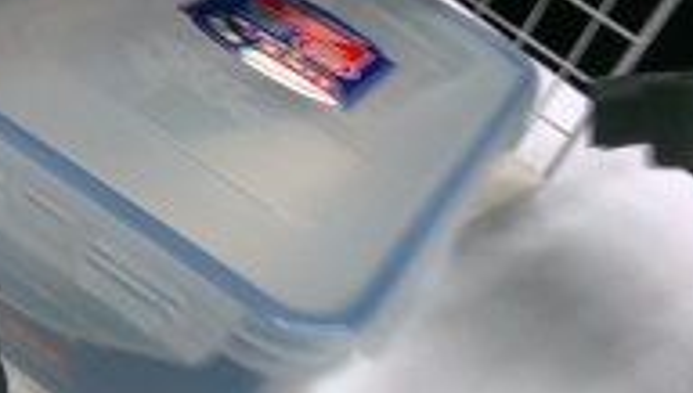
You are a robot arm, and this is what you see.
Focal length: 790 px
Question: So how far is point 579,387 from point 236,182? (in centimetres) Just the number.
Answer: 18.2

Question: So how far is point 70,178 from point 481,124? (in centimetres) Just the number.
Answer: 12.0

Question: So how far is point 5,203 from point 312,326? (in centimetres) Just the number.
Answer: 6.6

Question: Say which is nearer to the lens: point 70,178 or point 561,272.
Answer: point 70,178

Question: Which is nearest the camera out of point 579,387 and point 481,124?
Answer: point 481,124

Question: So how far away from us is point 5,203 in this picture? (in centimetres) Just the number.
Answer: 15.2

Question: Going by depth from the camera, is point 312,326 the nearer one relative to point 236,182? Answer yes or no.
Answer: Yes.

